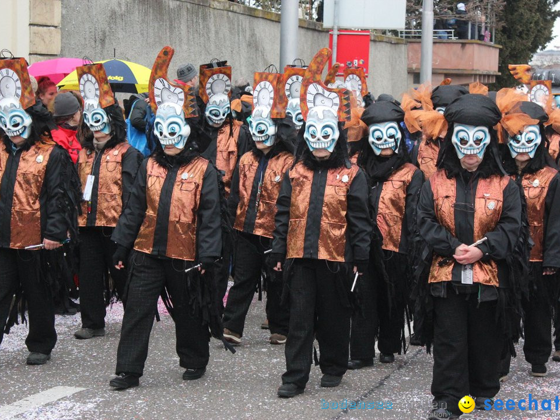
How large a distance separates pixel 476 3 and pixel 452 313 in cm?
2309

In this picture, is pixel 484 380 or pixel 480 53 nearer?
pixel 484 380

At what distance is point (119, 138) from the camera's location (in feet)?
24.9

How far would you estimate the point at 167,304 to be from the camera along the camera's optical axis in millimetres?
6362

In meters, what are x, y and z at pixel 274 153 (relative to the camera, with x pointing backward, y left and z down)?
(-7.64, 0.05, -0.47)

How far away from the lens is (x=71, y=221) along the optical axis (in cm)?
671

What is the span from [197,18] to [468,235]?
1117cm

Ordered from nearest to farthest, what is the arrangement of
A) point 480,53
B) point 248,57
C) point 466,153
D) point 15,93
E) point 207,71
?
point 466,153
point 15,93
point 207,71
point 248,57
point 480,53

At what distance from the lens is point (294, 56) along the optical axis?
11.9 meters

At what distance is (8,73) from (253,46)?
11.4 metres

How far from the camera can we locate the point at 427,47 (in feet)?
66.7

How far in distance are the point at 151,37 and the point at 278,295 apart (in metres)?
8.14

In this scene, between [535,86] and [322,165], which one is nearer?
[322,165]

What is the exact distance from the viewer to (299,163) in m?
6.26

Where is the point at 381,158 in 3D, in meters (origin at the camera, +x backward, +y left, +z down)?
(-6.77, -0.76, -0.38)

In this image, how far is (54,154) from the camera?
21.9 ft

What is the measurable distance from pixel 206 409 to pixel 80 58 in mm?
8070

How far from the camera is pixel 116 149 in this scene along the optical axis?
24.9ft

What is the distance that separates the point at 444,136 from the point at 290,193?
1.10 metres

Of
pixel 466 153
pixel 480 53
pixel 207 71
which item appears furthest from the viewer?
pixel 480 53

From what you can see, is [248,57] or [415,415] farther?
[248,57]

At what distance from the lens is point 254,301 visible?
937 cm

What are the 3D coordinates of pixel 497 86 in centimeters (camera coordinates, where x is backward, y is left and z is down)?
(-3332, -795, -453)
